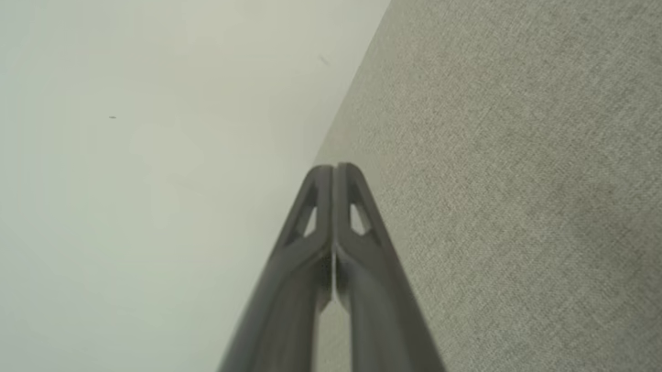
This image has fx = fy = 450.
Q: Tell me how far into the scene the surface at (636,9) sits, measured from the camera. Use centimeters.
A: 17.1 centimeters
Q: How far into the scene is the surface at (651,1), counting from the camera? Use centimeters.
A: 16.6 centimeters
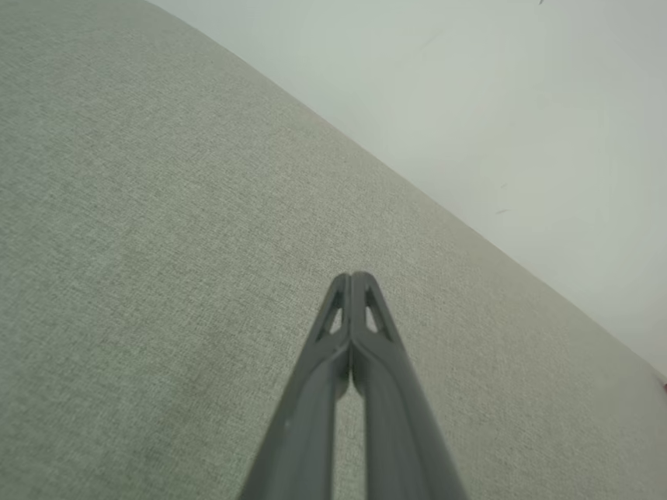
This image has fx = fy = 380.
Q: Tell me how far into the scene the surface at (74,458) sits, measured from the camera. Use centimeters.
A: 12.9 centimeters
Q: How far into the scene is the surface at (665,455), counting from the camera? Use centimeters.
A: 35.6 centimeters
